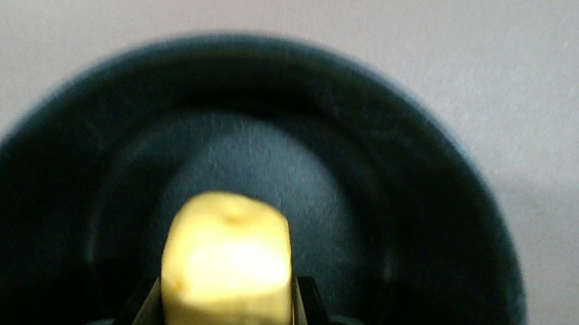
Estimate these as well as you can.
the potato at column 229, row 297 camera range ... 14.2 centimeters.
lateral move to align with the potato at column 229, row 297 ... Right by 0.2 centimeters.
